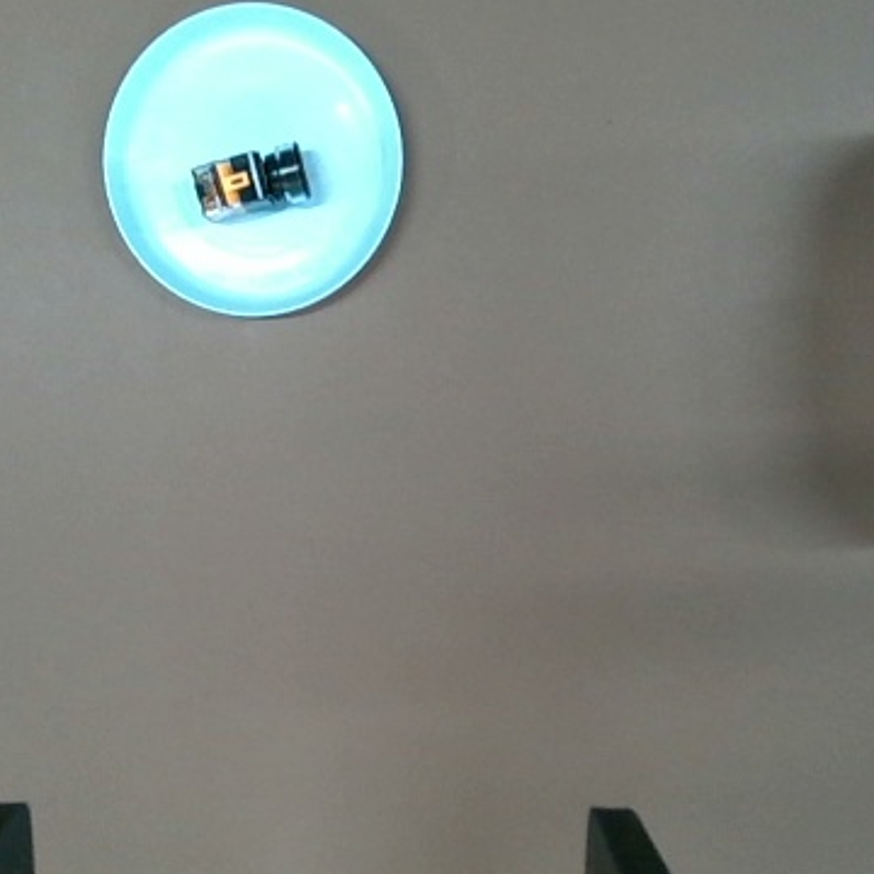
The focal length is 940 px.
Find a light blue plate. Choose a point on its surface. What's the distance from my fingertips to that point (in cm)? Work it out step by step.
Where the fingertips would meet: pixel (310, 859), depth ≈ 16.4 cm
Light blue plate: pixel (241, 78), depth ≈ 57.8 cm
Ahead = object depth - fingertip depth = 57.8 - 16.4 = 41.4 cm
Right of the fingertips ≈ -6.9 cm
Down from the fingertips ≈ -32.4 cm
Straight-line distance = sqrt(ahead^2 + right^2 + down^2) = sqrt(41.4^2 + (-6.9)^2 + (-32.4)^2) = 53.0 cm
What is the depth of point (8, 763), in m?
0.67
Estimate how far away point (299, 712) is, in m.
0.65
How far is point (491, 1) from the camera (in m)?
0.57
